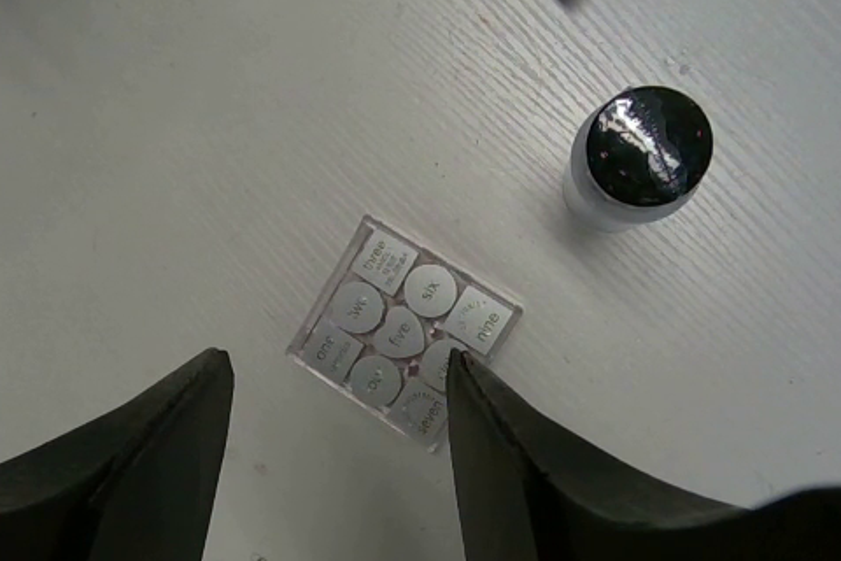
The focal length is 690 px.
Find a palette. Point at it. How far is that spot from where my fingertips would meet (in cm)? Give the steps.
Where the fingertips would meet: at (337, 367), depth ≈ 14.9 cm
Palette: at (379, 333), depth ≈ 26.4 cm
Forward = object depth - fingertip depth = 26.4 - 14.9 = 11.5 cm
Right of the fingertips ≈ 1.1 cm
Down from the fingertips ≈ 0.0 cm
Straight-line distance = √(forward² + right² + down²) = √(11.5² + 1.1² + 0.0²) = 11.6 cm
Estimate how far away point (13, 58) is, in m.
0.31
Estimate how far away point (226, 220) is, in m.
0.29
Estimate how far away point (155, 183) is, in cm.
29.7
